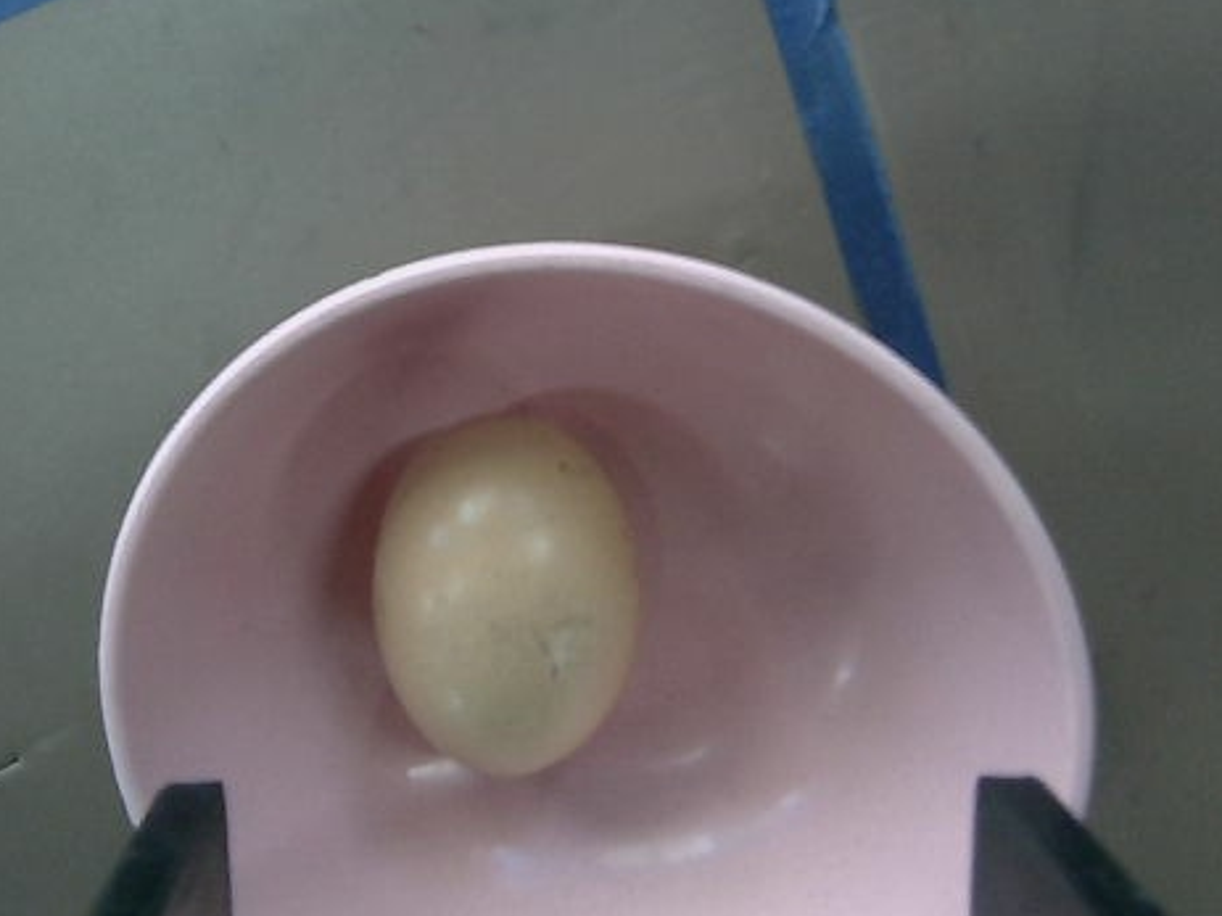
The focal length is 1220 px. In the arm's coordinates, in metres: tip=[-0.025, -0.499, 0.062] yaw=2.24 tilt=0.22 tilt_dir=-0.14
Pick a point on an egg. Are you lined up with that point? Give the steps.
Egg: pixel (505, 566)
Spot straight below the gripper: (608, 692)
Offset right in the image ≈ -0.016 m
Offset up in the image ≈ 0.020 m
Image right, in the arm's axes = (cos(yaw), sin(yaw)) = (cos(2.24), sin(2.24)) = (-0.620, 0.784)
Image up, in the arm's axes = (-sin(yaw), cos(yaw)) = (-0.784, -0.620)
Move = offset right × image right + offset up × image up = -0.016 × (-0.620, 0.784) + 0.020 × (-0.784, -0.620) = (-0.006, -0.025) m
Target = tip + move = (-0.025, -0.499) + (-0.006, -0.025) = (-0.031, -0.524) m
Length of the move = √((-0.006)² + (-0.025)²) = 0.026 m
Lined up (within 0.02 m)? 0.026 ≥ 0.02, so no
